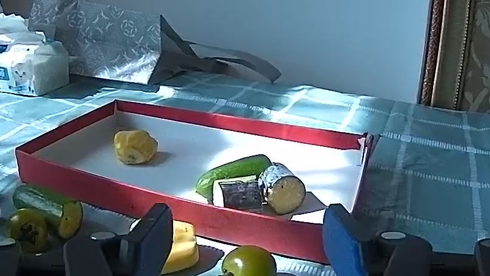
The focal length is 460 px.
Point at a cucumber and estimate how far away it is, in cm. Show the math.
Location: (247, 167)
Endpoints: (197, 192), (266, 156)
Apparent size = sqrt((266 - 197)^2 + (192 - 156)^2) = 78 px
Physical size: about 7.0 cm
Distance from the camera = focal length * physical size / apparent size = 460 * 7.0 / 78 = 41.3 cm
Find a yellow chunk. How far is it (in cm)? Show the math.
Location: (135, 148)
Endpoints: (114, 147), (157, 147)
Apparent size = 157 - 114 = 43 px
Physical size: about 4.5 cm
Distance from the camera = focal length * physical size / apparent size = 460 * 4.5 / 43 = 48.1 cm
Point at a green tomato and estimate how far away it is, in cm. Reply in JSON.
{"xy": [247, 267], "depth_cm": 27.6}
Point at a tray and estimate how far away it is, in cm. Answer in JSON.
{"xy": [336, 159], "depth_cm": 48.0}
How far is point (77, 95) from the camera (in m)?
0.673
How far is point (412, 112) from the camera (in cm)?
69.4
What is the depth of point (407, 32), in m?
0.841
